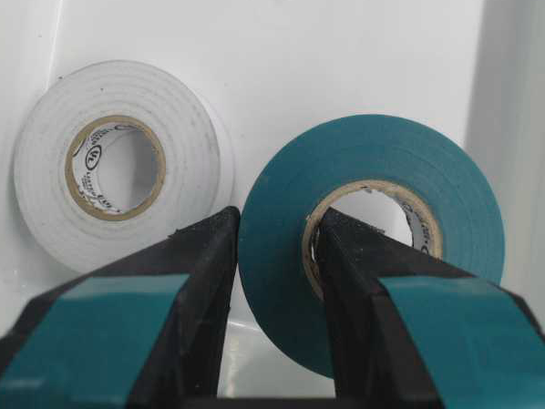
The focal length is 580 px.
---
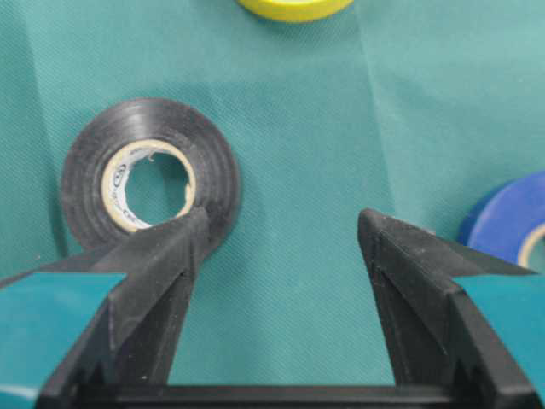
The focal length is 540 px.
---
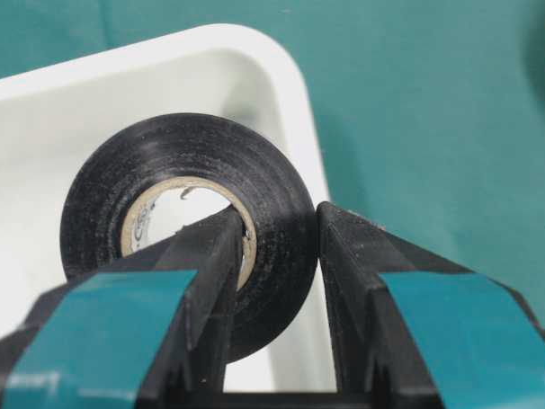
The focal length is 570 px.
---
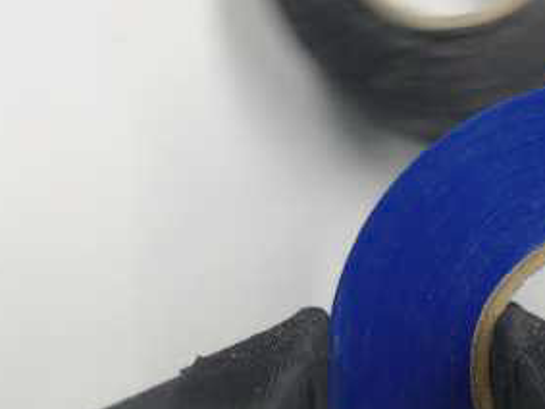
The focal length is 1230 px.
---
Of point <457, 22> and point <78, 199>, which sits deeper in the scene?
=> Point <78, 199> is the farther one.
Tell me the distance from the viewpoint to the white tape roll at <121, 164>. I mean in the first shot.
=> The depth is 21.8cm.
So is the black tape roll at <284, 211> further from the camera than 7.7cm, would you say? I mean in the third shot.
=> yes
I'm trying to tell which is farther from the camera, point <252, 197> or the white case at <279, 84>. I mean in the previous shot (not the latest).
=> It's the white case at <279, 84>.
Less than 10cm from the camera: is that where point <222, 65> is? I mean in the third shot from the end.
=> no
